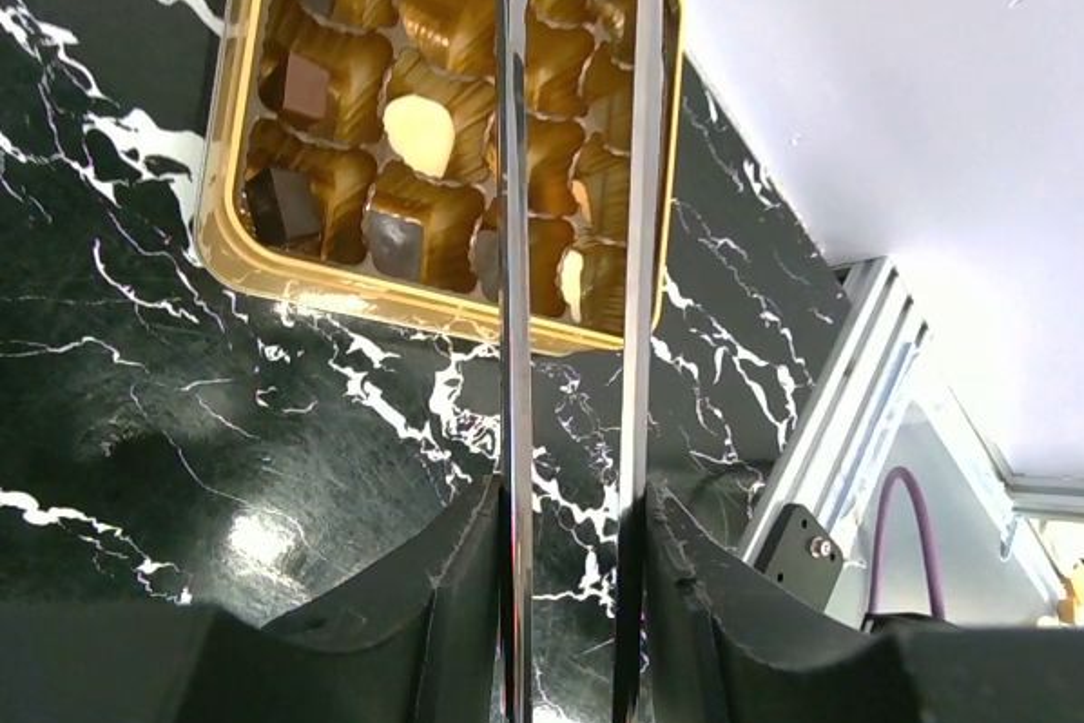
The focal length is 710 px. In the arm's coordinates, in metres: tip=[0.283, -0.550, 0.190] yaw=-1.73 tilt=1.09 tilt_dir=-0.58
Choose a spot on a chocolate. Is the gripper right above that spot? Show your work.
Chocolate: pixel (296, 91)
Going straight down, the gripper lands at: (317, 480)
Offset right in the image ~ -0.027 m
Offset up in the image ~ 0.133 m
Image right, in the arm's axes = (cos(yaw), sin(yaw)) = (cos(-1.73), sin(-1.73)) = (-0.159, -0.987)
Image up, in the arm's axes = (-sin(yaw), cos(yaw)) = (0.987, -0.159)
Move = offset right * image right + offset up * image up = -0.027 * (-0.159, -0.987) + 0.133 * (0.987, -0.159) = (0.136, 0.006) m
Target = tip + move = (0.283, -0.550) + (0.136, 0.006) = (0.419, -0.544) m
Length of the move = sqrt(0.136**2 + 0.006**2) = 0.136 m
Lined up (within 0.02 m)? 0.136 >= 0.02, so no
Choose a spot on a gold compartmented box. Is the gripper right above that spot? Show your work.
Gold compartmented box: pixel (348, 191)
Going straight down, the gripper lands at: (317, 480)
Offset right in the image ~ -0.003 m
Offset up in the image ~ 0.108 m
Image right, in the arm's axes = (cos(yaw), sin(yaw)) = (cos(-1.73), sin(-1.73)) = (-0.159, -0.987)
Image up, in the arm's axes = (-sin(yaw), cos(yaw)) = (0.987, -0.159)
Move = offset right * image right + offset up * image up = -0.003 * (-0.159, -0.987) + 0.108 * (0.987, -0.159) = (0.107, -0.014) m
Target = tip + move = (0.283, -0.550) + (0.107, -0.014) = (0.390, -0.564) m
Length of the move = sqrt(0.107**2 + (-0.014)**2) = 0.108 m
Lined up (within 0.02 m)? 0.108 >= 0.02, so no
